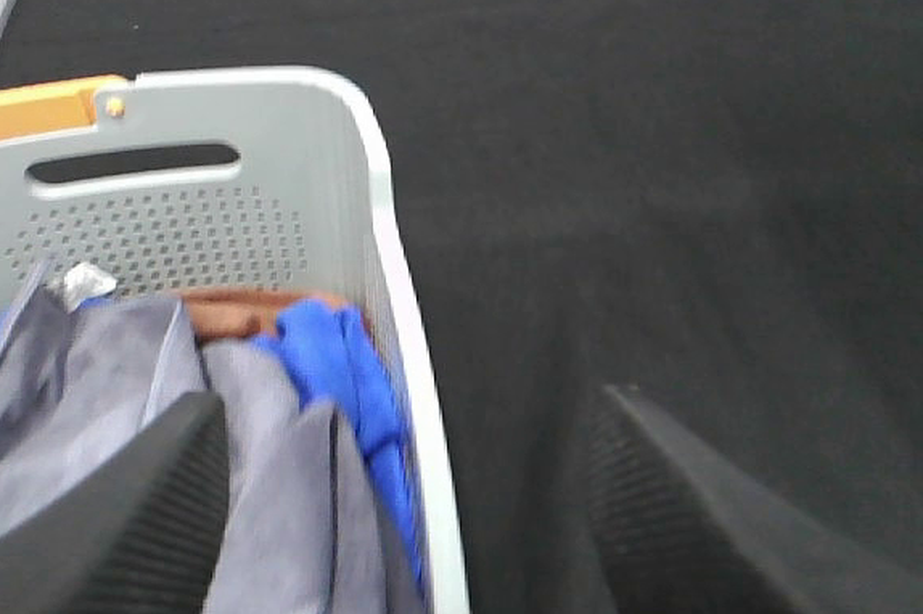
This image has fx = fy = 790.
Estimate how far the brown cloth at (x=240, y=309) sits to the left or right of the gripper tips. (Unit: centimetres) left 9.3
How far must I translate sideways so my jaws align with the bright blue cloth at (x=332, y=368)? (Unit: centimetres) left 3.3
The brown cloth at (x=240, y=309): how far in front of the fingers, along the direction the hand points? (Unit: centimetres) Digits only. 32.1
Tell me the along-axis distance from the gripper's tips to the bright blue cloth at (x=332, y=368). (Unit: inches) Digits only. 9.8
